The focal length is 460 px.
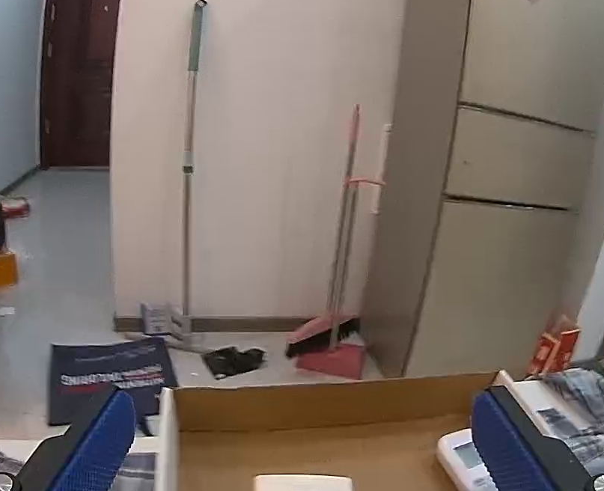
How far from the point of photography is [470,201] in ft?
3.882

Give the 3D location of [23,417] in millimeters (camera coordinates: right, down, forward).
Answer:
(-837, 506, 1125)

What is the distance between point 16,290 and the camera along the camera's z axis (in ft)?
5.856

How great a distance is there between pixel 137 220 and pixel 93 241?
105.0 centimetres

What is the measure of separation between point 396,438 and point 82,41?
163.32 inches

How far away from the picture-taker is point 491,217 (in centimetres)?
121.1

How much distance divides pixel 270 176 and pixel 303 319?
58.0 centimetres

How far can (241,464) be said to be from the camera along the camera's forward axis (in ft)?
0.845

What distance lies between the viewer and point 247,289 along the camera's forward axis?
167.8cm

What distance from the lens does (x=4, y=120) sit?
2.864m

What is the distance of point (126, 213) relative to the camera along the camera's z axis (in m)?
1.497

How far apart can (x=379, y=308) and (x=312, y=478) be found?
1457 millimetres

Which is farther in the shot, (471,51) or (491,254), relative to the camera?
(491,254)

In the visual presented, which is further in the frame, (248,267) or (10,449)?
(248,267)

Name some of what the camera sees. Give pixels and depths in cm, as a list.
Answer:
- white remote control [462,453]: 26.4 cm
- shallow brown cardboard box [304,409]: 28.4 cm

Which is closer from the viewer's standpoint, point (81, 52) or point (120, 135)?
point (120, 135)

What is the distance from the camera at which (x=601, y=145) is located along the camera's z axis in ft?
4.615

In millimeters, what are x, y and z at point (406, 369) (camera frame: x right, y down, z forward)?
(326, 386, 1379)
